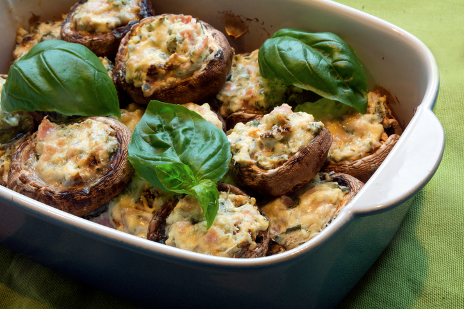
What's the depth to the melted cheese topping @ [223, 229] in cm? 24.5 cm
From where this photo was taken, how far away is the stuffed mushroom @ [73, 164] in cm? 26.9 cm
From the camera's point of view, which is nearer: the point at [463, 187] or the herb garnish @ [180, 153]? the herb garnish @ [180, 153]
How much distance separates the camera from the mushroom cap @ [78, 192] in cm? 26.4 cm
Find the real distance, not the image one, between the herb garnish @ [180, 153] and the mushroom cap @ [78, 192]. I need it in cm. 4.7 cm
